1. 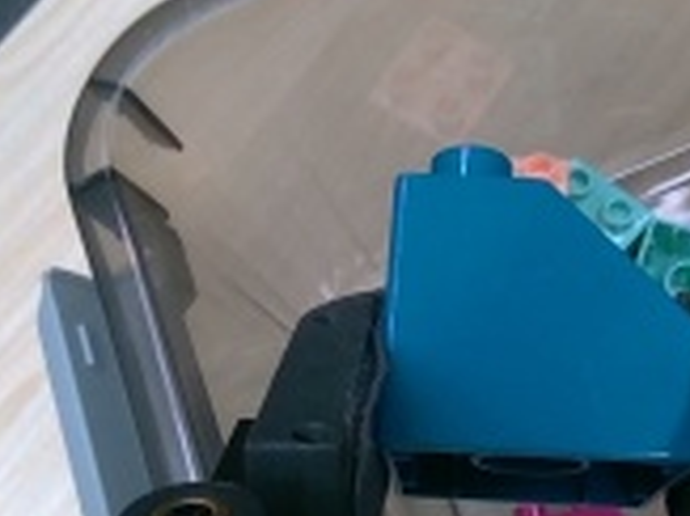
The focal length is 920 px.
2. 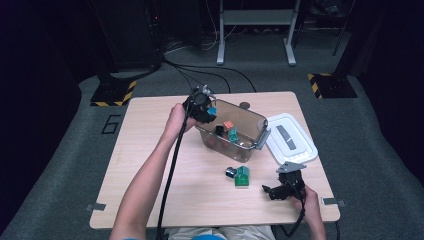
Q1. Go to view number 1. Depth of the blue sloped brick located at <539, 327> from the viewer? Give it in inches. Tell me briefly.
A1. 3.8 inches.

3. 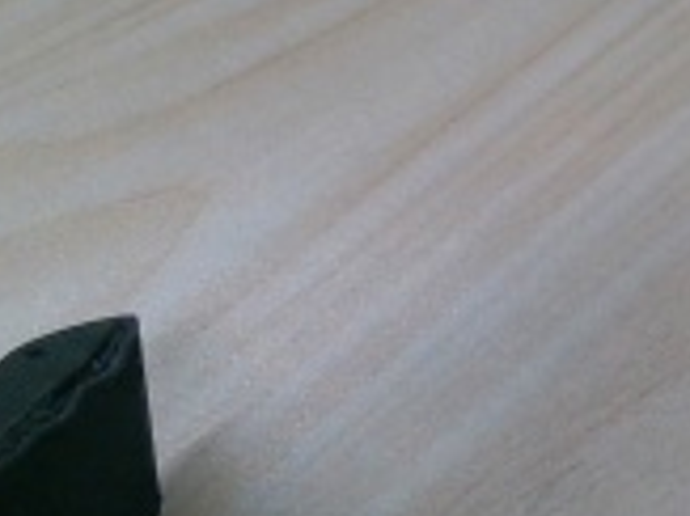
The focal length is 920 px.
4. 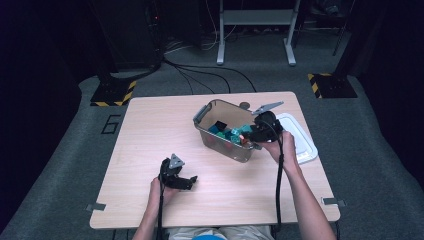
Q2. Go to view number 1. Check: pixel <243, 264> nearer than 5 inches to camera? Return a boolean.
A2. false

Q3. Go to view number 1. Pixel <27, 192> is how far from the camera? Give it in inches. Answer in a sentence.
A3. Pixel <27, 192> sits about 14.2 inches away.

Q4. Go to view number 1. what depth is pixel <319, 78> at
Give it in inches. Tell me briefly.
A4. Around 9.0 inches.

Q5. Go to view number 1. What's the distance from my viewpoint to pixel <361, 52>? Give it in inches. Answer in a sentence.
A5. The camera is 9.1 inches from pixel <361, 52>.

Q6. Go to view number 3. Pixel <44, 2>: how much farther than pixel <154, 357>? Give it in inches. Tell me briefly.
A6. by 1.3 inches

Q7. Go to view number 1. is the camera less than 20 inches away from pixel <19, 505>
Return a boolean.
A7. true

